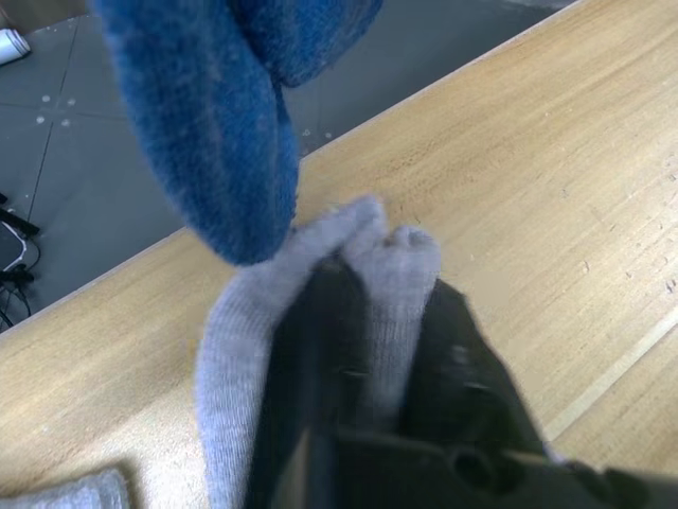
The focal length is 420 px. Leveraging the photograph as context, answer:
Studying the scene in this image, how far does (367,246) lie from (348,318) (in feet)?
0.054

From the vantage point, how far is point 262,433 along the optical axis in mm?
66

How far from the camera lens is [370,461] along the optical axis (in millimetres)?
47

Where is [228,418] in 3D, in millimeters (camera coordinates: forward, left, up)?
(70, 18, -27)

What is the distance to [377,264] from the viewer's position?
0.250ft

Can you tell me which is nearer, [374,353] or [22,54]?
[374,353]

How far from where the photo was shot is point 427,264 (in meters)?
0.075

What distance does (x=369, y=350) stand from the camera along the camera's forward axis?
0.068 metres

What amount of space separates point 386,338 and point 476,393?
16 millimetres

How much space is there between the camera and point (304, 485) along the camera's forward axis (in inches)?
1.88

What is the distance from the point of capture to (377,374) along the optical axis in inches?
2.62

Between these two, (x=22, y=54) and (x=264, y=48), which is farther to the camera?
(x=22, y=54)

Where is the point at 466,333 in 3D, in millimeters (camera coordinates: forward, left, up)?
(68, -22, -12)

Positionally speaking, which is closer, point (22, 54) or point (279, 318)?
point (279, 318)

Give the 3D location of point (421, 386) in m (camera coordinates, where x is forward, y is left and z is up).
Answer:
(0.065, -0.013, -0.020)

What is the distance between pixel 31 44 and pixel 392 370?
47.17 inches

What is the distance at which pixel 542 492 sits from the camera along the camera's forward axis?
0.049 meters

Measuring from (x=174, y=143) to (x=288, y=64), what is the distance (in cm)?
2.2

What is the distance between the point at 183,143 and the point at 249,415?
45 millimetres

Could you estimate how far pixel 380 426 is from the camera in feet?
0.208

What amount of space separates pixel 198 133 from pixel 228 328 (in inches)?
1.40
